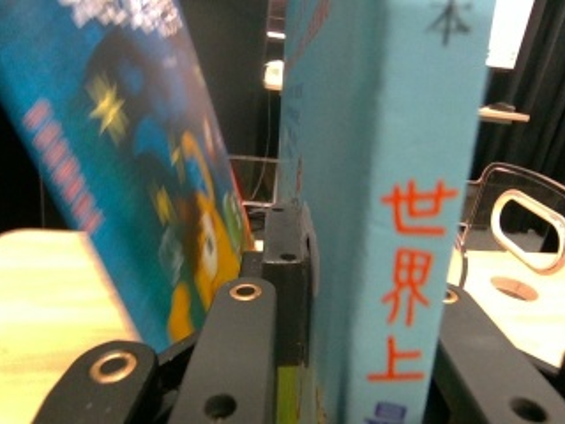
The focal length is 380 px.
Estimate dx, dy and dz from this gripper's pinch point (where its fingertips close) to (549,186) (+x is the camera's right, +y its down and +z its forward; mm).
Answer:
(171, -24, 145)

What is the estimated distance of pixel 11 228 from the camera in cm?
118.8

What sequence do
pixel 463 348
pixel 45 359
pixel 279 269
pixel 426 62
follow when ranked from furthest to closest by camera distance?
pixel 45 359, pixel 279 269, pixel 463 348, pixel 426 62

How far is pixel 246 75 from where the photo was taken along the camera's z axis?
1.480m

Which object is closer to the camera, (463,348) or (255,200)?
(463,348)

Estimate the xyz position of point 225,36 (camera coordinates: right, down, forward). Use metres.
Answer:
(-0.228, -0.697, 1.513)

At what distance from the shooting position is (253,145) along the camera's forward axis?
5.035 feet

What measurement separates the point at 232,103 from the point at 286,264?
155.6cm

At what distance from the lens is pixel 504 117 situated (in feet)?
4.736

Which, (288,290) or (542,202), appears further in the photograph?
(542,202)

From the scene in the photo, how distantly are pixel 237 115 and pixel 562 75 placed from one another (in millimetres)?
1863

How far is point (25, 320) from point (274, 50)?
1.605m

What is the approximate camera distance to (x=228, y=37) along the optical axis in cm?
150.3

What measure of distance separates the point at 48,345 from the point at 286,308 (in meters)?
0.260

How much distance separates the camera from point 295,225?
3.89 inches

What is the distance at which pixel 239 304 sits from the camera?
0.072 meters

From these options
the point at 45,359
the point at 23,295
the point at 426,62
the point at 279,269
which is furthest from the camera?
the point at 23,295

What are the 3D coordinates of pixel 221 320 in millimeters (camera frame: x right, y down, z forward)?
(-11, 19, 67)

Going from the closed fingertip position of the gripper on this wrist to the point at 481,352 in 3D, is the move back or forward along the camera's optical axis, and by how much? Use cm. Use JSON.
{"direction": "back", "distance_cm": 5.4}

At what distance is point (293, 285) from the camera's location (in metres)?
0.082

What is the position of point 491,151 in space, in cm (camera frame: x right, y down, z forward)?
(121.5, -35.4, 221.5)

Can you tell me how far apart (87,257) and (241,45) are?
1.292 meters

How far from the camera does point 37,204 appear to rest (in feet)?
3.836

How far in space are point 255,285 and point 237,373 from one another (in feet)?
0.083

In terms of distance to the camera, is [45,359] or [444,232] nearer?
[444,232]

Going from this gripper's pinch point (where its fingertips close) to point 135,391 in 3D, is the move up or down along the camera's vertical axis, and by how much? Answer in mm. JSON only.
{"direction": "down", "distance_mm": 18}

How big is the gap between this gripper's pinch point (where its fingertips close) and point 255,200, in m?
0.209
